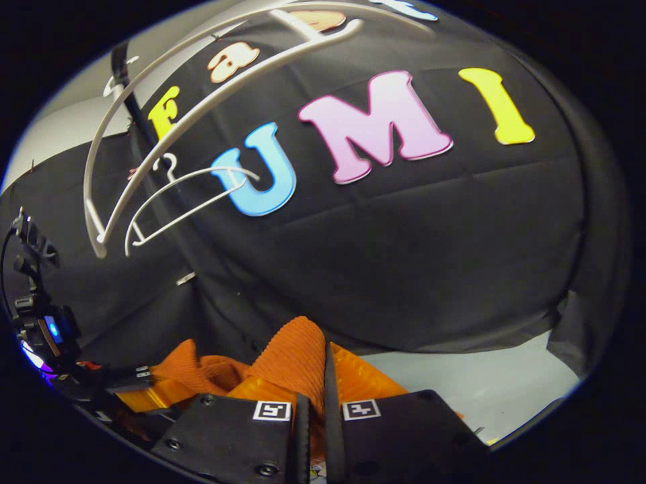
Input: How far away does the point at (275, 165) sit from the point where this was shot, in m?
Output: The depth is 0.626 meters.
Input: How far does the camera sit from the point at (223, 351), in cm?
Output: Roughly 107.4 centimeters.
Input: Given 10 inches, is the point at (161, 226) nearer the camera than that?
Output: No.
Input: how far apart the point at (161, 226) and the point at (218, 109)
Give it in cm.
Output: Looks like 67.0 centimeters.
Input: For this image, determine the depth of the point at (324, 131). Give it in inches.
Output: About 20.9 inches from the camera.
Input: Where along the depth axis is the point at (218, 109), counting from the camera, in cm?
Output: About 55.8 centimeters from the camera.
